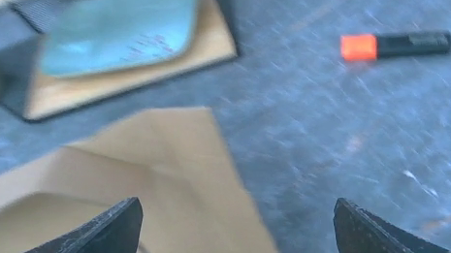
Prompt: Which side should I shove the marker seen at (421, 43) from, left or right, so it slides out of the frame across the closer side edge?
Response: Left.

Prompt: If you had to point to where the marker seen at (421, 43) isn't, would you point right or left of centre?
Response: Left.

